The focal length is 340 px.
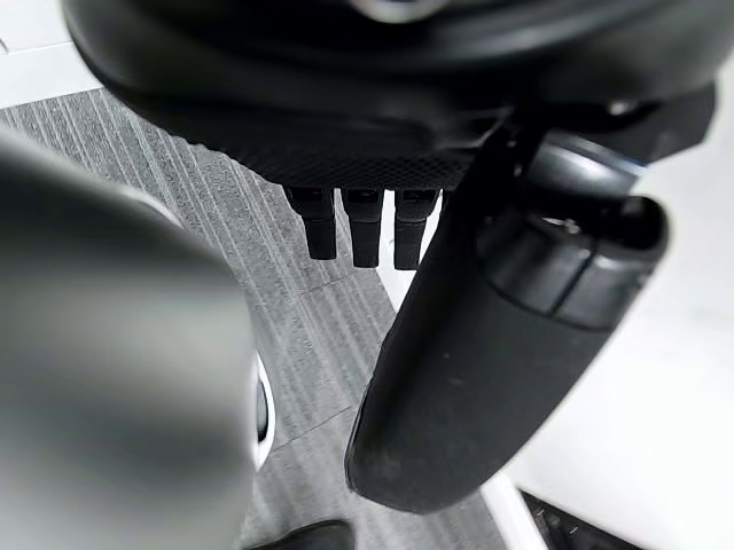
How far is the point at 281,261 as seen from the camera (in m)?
0.603

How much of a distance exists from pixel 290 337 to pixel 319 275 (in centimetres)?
12.0

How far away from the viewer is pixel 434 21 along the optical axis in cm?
3.9

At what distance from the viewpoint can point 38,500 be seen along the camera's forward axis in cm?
9.8

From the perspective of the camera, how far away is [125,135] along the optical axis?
21.74 inches

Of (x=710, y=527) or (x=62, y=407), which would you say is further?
(x=710, y=527)

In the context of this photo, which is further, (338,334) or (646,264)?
(338,334)

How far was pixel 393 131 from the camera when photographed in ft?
0.174

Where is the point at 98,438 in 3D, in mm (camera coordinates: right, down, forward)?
(-107, 55, 128)

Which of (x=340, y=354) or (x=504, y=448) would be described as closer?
(x=504, y=448)

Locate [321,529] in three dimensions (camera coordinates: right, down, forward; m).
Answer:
(-0.099, 0.380, 0.547)

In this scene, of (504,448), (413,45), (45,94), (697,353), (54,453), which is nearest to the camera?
(413,45)

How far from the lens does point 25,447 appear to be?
0.335 feet

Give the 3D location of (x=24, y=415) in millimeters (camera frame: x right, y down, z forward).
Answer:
(-115, 40, 108)

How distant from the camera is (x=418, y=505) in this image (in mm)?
73

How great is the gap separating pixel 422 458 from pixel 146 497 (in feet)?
0.465

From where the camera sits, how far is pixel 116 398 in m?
0.143

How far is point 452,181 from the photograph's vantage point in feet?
0.270

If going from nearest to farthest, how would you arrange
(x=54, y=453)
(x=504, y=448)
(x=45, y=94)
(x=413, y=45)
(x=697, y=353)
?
(x=413, y=45) → (x=504, y=448) → (x=54, y=453) → (x=697, y=353) → (x=45, y=94)

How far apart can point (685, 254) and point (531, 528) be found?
0.520 metres

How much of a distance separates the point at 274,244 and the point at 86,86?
37.4 centimetres

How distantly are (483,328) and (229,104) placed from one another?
5.0 centimetres
